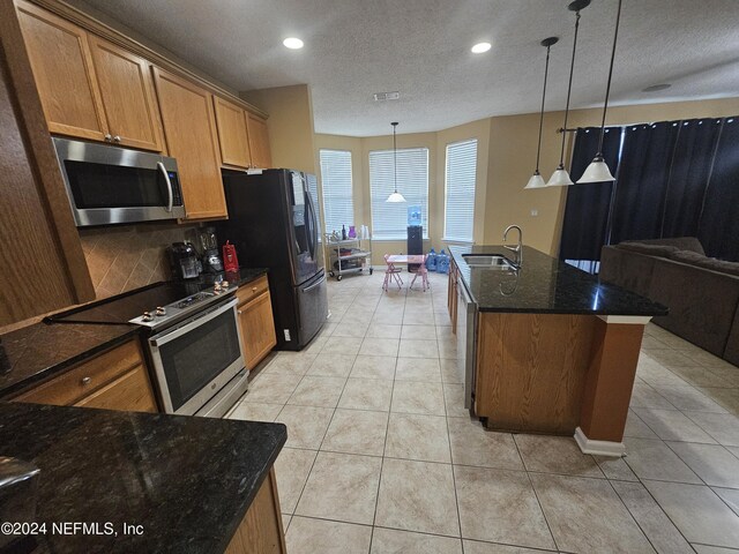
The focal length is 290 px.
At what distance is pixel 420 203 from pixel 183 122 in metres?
4.51

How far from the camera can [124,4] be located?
1760 mm

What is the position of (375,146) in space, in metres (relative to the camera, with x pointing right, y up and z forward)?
(0.12, 2.58, 5.70)

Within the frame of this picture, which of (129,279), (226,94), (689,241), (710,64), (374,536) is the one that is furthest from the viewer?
(689,241)

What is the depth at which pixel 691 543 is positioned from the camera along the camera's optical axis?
4.01 feet

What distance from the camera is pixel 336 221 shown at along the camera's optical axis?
588 centimetres

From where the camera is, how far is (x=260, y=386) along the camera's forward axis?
2.41 metres

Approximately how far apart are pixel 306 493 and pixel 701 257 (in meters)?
3.91

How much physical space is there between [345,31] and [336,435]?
286cm

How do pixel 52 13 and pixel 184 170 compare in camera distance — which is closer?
pixel 52 13

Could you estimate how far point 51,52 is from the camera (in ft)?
4.40

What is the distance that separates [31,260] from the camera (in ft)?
1.42

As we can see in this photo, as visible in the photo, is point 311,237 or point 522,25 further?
point 311,237

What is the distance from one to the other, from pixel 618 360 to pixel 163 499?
1944mm

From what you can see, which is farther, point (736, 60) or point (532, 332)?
point (736, 60)

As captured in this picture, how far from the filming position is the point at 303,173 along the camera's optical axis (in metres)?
2.76

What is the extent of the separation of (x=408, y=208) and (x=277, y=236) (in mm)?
3854

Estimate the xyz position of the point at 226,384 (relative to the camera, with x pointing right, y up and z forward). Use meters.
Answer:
(-1.02, -0.77, 2.08)

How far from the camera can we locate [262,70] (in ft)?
8.80

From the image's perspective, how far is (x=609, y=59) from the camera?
106 inches

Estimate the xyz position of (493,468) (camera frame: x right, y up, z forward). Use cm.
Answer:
(68, -105, 159)

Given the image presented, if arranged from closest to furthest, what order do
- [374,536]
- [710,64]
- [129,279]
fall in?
[374,536] < [129,279] < [710,64]

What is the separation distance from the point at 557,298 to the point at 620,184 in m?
4.14
